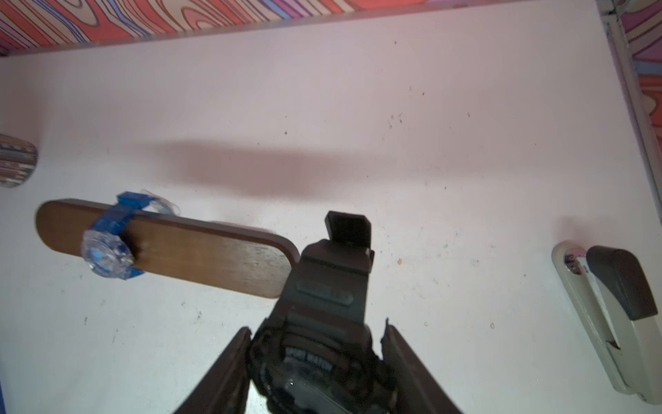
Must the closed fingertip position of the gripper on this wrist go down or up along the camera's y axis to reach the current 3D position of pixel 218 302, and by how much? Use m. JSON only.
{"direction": "down", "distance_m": 0.078}

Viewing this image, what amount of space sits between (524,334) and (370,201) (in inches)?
9.39

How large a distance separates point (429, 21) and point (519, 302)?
0.42m

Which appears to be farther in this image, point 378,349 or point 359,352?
point 378,349

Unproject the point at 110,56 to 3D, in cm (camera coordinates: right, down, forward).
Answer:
(-41.5, -27.8, 45.8)

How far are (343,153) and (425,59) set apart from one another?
19.9 centimetres

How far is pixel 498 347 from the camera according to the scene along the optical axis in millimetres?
281

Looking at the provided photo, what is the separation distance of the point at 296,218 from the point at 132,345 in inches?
11.44

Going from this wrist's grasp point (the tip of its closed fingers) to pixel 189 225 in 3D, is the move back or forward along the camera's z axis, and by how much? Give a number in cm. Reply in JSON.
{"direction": "forward", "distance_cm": 9.4}

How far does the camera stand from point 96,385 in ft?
1.08

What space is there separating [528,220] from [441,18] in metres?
0.33

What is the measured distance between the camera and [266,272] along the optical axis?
0.605ft

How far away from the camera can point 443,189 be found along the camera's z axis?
0.33 m

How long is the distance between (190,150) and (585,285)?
0.56m

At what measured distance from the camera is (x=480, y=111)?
13.66 inches

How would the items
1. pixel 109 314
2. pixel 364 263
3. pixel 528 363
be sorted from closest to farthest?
pixel 364 263
pixel 528 363
pixel 109 314

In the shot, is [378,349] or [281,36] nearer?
[378,349]

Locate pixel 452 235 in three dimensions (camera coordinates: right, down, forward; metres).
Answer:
(0.181, 0.037, 0.315)

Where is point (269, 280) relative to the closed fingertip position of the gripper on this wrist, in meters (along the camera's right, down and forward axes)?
(-0.040, 0.004, 0.089)

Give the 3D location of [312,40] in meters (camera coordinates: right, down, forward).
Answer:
(-0.012, -0.274, 0.410)

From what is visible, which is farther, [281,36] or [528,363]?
[281,36]

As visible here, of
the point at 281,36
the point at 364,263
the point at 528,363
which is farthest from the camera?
the point at 281,36

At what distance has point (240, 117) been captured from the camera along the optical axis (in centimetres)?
39.4

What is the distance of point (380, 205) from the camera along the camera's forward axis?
13.20 inches

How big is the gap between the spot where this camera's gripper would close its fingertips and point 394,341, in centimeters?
3.0

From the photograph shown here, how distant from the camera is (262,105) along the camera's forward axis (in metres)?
0.39

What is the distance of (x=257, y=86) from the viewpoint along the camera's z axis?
404mm
